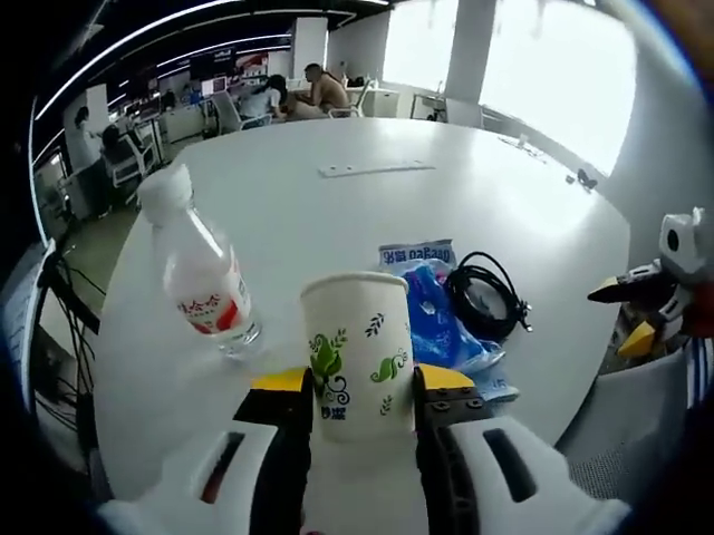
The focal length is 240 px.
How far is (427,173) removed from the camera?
51.7cm

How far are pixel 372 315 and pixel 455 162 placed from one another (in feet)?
2.18

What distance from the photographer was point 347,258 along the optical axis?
0.30 metres

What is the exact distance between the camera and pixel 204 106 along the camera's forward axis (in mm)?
2977

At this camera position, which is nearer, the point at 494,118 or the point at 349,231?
the point at 349,231

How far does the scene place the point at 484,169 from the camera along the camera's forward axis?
609mm

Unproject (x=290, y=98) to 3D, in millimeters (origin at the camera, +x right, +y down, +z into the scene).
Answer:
(-820, -1863, 2044)

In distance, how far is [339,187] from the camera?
42.4 centimetres

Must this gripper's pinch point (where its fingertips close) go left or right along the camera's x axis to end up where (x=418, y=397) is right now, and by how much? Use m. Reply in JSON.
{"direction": "right", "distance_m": 0.026}

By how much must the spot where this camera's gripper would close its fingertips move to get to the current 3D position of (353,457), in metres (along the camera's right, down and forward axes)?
(-0.006, 0.103, 0.017)

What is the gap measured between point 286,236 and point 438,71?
146.86 inches

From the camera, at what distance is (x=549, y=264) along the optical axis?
33.0 cm

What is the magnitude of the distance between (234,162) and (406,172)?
439 mm

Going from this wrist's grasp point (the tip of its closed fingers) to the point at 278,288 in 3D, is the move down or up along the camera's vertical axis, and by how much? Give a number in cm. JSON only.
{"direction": "up", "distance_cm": 2.5}

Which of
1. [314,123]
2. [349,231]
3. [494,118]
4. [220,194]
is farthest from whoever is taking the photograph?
[494,118]

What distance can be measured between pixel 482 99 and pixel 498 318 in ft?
9.92

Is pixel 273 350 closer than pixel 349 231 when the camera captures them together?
Yes

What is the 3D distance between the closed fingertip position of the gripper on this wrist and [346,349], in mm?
33

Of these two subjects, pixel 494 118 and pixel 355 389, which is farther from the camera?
pixel 494 118

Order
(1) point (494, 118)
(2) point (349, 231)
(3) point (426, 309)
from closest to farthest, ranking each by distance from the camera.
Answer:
(3) point (426, 309) → (2) point (349, 231) → (1) point (494, 118)

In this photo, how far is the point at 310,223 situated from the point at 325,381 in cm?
27.7

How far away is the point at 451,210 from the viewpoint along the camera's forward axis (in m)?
0.41

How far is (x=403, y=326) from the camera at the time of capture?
0.353 feet

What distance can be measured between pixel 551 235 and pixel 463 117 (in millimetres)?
1318

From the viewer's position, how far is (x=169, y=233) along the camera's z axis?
92 mm

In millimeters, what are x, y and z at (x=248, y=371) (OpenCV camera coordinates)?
(-107, 98, 183)

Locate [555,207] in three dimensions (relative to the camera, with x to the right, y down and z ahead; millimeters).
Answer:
(578, -175, 521)
